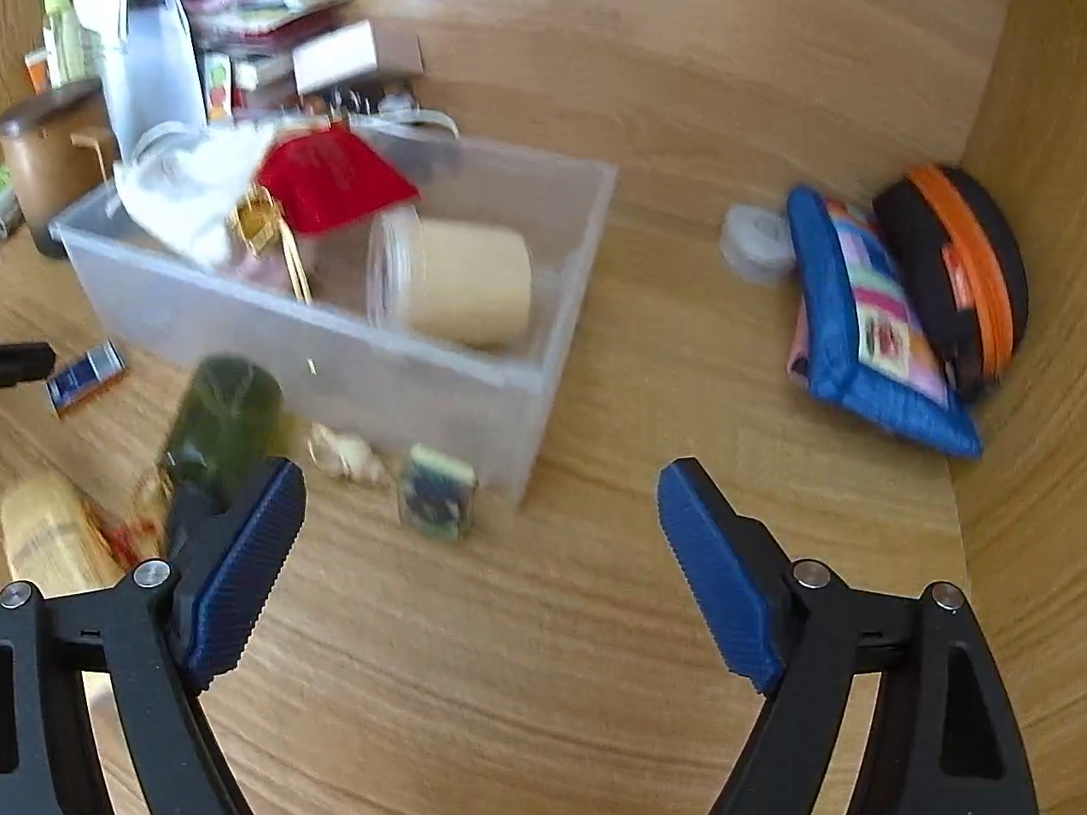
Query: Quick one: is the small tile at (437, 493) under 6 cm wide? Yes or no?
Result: yes
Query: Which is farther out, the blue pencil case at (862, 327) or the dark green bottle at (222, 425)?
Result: I think the blue pencil case.
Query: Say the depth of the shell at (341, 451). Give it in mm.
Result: 201 mm.
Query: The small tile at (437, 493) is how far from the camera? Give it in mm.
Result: 175 mm, roughly.
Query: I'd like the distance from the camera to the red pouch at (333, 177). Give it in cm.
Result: I'd say 22.1 cm.
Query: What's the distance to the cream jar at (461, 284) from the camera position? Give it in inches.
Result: Looks like 8.6 in.
